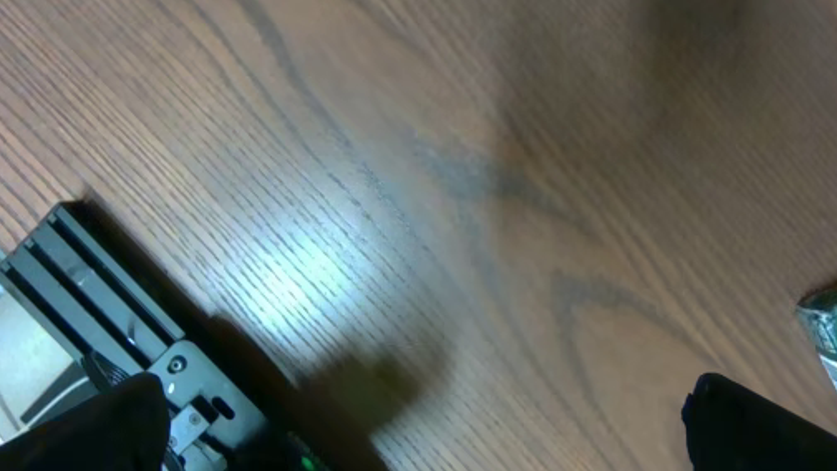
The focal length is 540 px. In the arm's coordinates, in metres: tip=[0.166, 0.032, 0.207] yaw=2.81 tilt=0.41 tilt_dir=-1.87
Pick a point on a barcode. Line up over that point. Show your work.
Barcode: pixel (836, 370)
Spot straight below the gripper: (426, 254)
Offset right in the picture ≈ 0.231 m
Offset up in the picture ≈ -0.059 m
Picture right, in the arm's axes = (cos(yaw), sin(yaw)) = (cos(2.81), sin(2.81)) = (-0.946, 0.326)
Picture up, in the arm's axes = (-sin(yaw), cos(yaw)) = (-0.326, -0.946)
Move = offset right * picture right + offset up * picture up = 0.231 * (-0.946, 0.326) + (-0.059) * (-0.326, -0.946) = (-0.199, 0.131) m
New position = tip + move = (0.166, 0.032) + (-0.199, 0.131) = (-0.033, 0.163) m
Distance to move = sqrt((-0.199)^2 + 0.131^2) = 0.238 m
Lined up already (within 0.02 m)? 0.238 >= 0.02, so no
